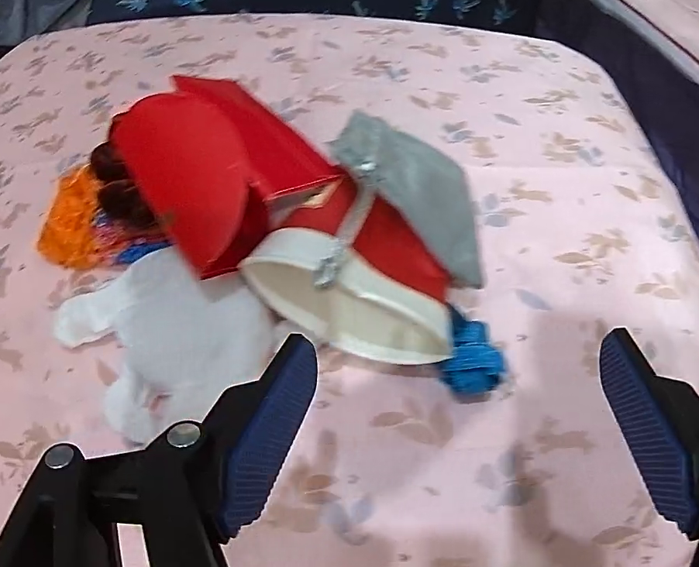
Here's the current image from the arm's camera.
Give me the depth of the white tissue located at (173, 334). Use cm. Tell me briefly. Answer: Maybe 20.0 centimetres.
Answer this for the image: the orange wrapper located at (69, 216) closer to the camera than the red box located at (237, 178)? Answer: Nope
Pick the nearer of the surface at (220, 257) and the table located at (531, 139). Answer in a sentence. Answer: The surface at (220, 257) is closest.
Let me know the depth of the grey pouch located at (421, 187). Use cm. Tell me briefly. Answer: 21.1 centimetres from the camera.
Is the surface at (478, 521) nearer to the point the photo was taken from than the surface at (693, 27)? Answer: Yep
distance from camera to the surface at (175, 386), in cm? Tell me briefly. Answer: Roughly 19.8 centimetres.
